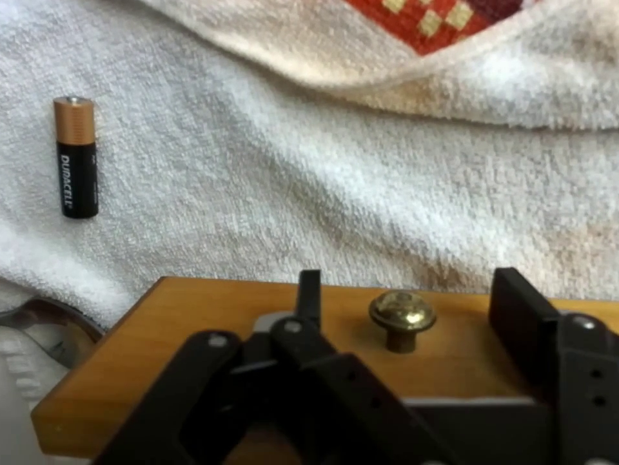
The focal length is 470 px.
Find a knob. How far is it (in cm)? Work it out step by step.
Location: (402, 312)
Edges: (374, 299), (417, 333)
Size in the image = sqrt((417 - 374)^2 + (333 - 299)^2) = 55 px
Actual size: about 1.8 cm
Depth = focal length * actual size / size in the image = 470 * 1.8 / 55 = 15.4 cm
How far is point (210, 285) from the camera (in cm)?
18.8
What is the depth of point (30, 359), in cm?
25.7
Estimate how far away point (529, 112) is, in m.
0.158
